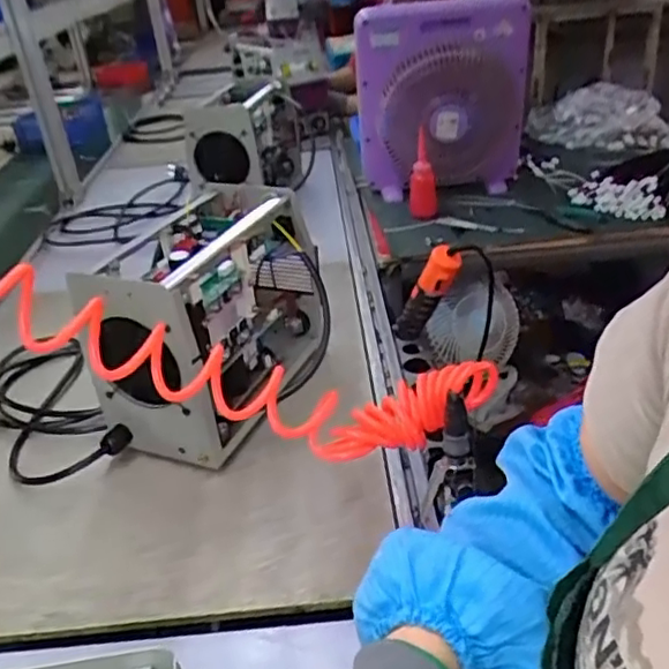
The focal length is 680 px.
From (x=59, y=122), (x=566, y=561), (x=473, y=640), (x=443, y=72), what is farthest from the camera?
(x=59, y=122)

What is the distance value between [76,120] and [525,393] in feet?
5.130

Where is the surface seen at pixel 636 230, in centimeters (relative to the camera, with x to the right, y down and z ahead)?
(50.5, -17.5, 114.2)

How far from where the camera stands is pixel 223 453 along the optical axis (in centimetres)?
77.5

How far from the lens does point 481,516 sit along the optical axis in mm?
386

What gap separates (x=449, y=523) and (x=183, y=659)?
0.324 meters

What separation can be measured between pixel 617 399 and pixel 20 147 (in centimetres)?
204.8

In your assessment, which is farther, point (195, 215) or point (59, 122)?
point (59, 122)

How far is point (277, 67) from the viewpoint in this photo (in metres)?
1.578

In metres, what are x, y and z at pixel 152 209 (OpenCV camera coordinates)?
(-0.397, -0.274, 1.491)

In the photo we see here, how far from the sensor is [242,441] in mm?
784

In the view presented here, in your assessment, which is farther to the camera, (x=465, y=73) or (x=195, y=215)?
(x=465, y=73)

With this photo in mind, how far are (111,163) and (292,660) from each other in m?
1.468

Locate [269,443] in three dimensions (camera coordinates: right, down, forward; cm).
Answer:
(-7.6, 12.7, 79.5)

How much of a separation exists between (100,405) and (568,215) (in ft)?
2.738

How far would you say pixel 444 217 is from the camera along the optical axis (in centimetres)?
118.9

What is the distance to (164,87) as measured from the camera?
7.743 ft

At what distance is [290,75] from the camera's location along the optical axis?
163.1 cm

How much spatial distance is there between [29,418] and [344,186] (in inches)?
32.34

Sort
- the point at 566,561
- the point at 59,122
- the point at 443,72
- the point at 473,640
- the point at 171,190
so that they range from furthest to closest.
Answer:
the point at 59,122
the point at 171,190
the point at 443,72
the point at 566,561
the point at 473,640

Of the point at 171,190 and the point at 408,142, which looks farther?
the point at 171,190

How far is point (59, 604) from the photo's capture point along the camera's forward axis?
2.124 ft

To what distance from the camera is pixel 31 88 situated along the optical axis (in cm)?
234.0
